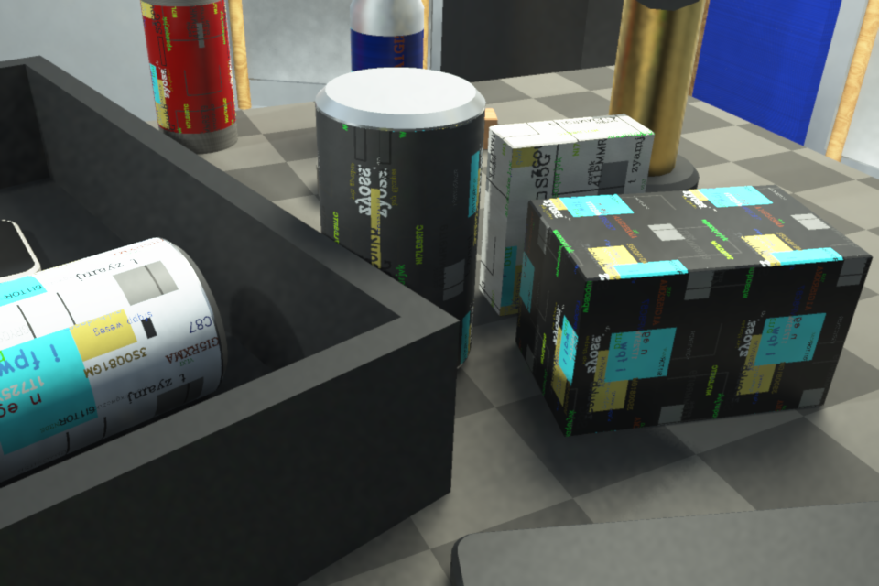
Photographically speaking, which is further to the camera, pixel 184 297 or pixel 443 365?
pixel 184 297

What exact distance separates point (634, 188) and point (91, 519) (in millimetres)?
285

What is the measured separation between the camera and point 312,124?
0.644 meters

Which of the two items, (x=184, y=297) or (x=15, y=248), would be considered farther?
(x=15, y=248)

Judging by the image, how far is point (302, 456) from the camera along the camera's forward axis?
0.822ft

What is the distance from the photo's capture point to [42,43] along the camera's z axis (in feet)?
9.386

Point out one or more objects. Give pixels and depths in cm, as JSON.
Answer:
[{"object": "can", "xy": [406, 179], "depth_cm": 31.2}]

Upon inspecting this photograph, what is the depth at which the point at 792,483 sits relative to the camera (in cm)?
32.2

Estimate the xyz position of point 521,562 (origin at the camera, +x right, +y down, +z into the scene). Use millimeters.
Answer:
(26, 86, 269)

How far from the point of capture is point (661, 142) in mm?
475

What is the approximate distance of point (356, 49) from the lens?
57.8cm

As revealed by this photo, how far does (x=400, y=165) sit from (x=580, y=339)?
0.092 meters

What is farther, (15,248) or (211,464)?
(15,248)

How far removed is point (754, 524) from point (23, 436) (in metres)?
0.246

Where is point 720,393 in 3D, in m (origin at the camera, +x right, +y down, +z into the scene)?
(0.114, 0.041, 0.346)

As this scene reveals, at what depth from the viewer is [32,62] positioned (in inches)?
19.78

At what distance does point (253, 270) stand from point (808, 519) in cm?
22.9

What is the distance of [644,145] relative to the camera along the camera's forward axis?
1.292ft
